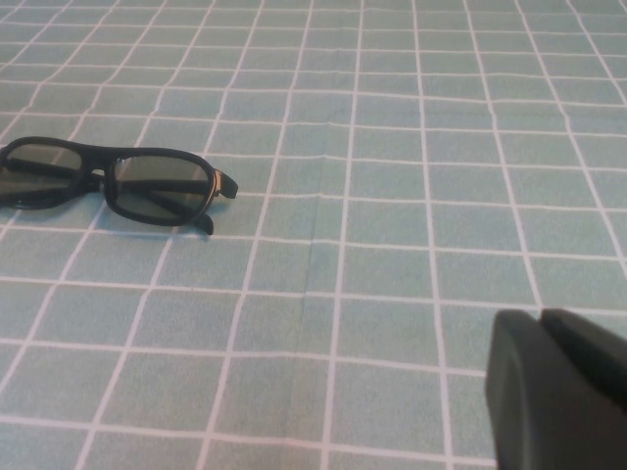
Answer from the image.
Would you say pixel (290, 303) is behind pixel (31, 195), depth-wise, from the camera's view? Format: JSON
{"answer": false}
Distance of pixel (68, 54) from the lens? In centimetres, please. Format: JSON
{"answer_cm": 51.9}
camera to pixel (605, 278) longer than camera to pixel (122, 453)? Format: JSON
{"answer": true}
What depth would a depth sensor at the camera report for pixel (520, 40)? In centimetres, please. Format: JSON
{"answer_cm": 51.3}
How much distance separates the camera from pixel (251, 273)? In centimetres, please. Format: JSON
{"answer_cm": 31.3}
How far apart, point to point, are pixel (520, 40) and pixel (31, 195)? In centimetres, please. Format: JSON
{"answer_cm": 40.6}
